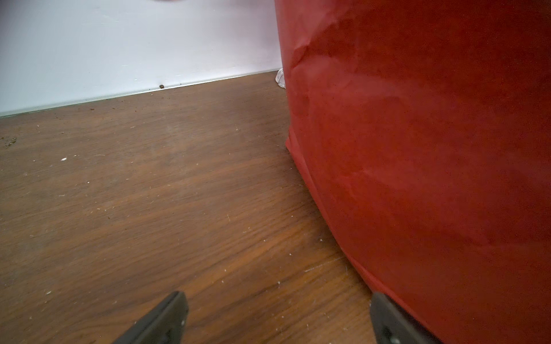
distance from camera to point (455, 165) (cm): 8
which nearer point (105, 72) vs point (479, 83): point (479, 83)
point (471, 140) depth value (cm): 8
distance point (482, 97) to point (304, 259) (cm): 17
